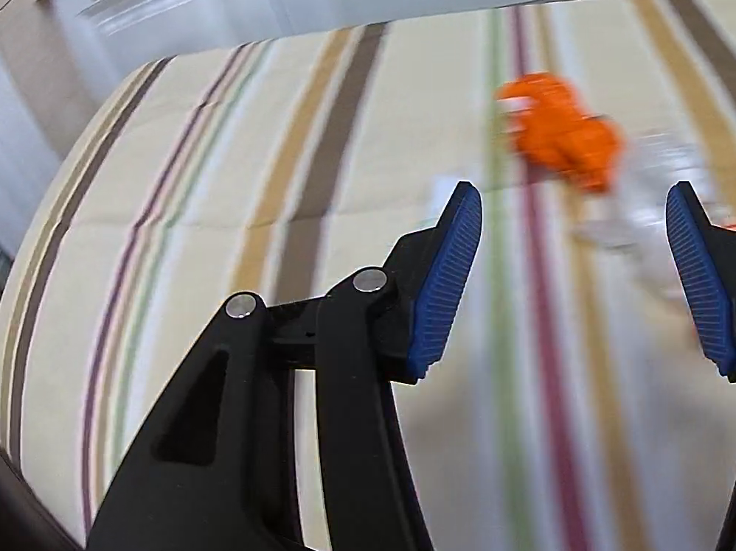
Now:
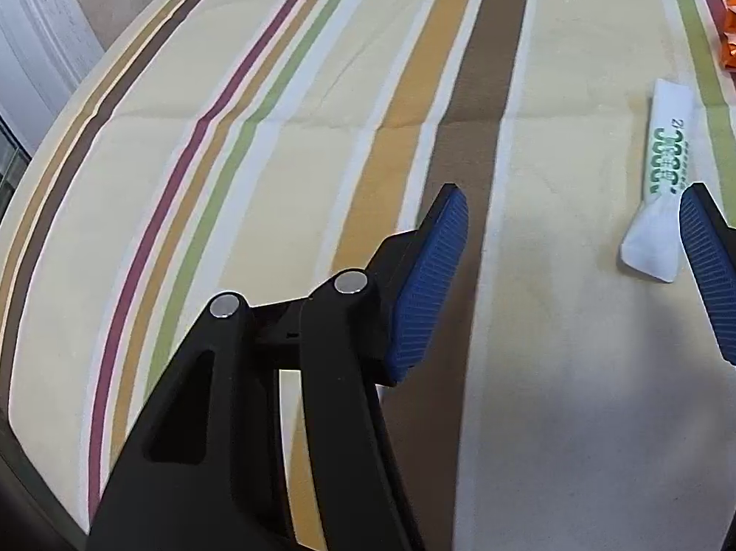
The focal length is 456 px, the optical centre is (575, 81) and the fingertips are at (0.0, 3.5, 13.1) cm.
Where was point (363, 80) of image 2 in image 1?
[243, 186]
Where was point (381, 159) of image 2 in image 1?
[250, 253]
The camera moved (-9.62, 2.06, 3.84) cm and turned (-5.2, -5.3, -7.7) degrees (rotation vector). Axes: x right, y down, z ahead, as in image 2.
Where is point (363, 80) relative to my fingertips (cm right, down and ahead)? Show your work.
Match in image 1: (243, 186)
Lens distortion: too large to triangulate
Estimated depth ≈ 23.2 cm
Right of the camera ≈ -11.7 cm
Down from the camera ≈ 0.0 cm
From the fingertips = (right, down, depth) − fingertips = (-11.7, 0.0, 23.2) − (0.0, 3.5, 13.1) = (-11.7, -3.5, 10.1) cm
If I closed now, would that point be between the fingertips? no
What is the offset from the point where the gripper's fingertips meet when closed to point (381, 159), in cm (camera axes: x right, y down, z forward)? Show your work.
Match in image 1: (250, 253)
Lens distortion: too large to triangulate
Estimated depth ≈ 19.4 cm
Right of the camera ≈ -8.9 cm
Down from the camera ≈ 3.6 cm
From the fingertips = (right, down, depth) − fingertips = (-8.9, 3.6, 19.4) − (0.0, 3.5, 13.1) = (-8.9, 0.1, 6.3) cm
If I closed now, would that point be between the fingertips? no
